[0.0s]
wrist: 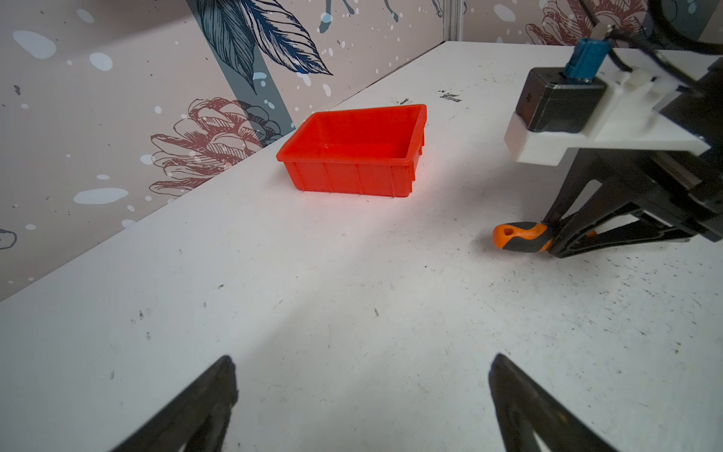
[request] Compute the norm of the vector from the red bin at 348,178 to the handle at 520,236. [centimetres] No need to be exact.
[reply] 21
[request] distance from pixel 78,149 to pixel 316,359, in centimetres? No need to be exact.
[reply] 49
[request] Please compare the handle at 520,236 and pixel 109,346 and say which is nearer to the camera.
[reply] handle at 520,236
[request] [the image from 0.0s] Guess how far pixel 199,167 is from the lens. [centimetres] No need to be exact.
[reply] 51
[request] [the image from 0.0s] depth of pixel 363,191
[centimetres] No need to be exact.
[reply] 35
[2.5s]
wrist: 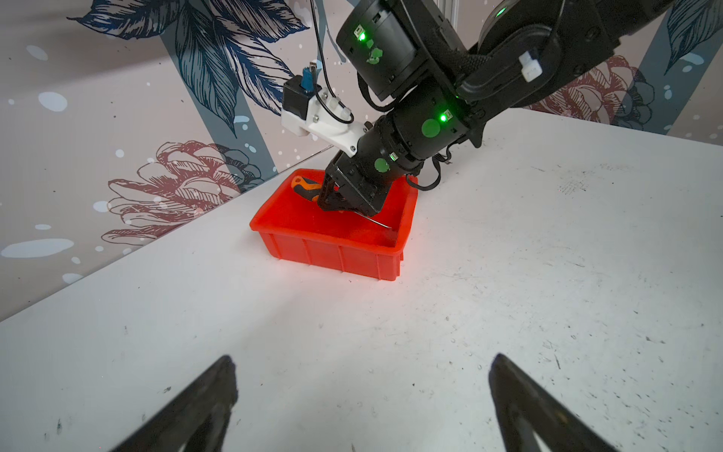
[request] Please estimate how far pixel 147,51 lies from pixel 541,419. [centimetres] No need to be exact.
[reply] 55
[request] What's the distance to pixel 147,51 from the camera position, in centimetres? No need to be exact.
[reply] 37
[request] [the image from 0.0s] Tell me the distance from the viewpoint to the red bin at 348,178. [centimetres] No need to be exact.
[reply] 34
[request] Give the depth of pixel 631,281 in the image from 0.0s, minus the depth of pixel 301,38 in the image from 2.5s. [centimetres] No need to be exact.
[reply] -29
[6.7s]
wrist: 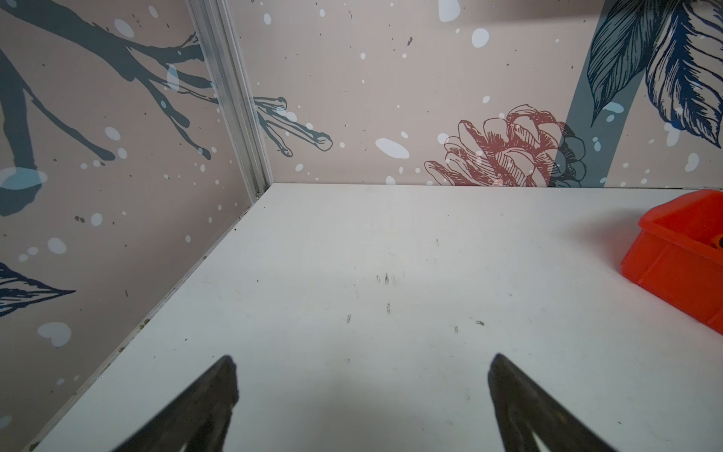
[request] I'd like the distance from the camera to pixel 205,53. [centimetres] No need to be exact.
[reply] 40
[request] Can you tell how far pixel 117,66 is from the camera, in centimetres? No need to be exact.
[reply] 28
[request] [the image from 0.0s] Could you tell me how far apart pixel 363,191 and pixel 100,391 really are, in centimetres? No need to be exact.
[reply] 34
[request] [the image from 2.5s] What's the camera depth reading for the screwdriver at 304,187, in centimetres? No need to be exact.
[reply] 34
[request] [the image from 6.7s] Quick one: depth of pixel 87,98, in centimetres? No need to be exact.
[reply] 25
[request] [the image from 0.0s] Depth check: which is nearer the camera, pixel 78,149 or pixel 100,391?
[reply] pixel 100,391
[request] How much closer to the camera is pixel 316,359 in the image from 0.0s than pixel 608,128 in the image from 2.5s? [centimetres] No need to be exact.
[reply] 26
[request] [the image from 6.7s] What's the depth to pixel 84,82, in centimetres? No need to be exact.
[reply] 25
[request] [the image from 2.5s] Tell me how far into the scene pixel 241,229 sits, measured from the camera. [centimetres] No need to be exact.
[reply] 41
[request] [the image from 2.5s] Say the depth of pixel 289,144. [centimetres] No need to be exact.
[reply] 56
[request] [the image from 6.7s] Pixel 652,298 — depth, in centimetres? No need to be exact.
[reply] 24
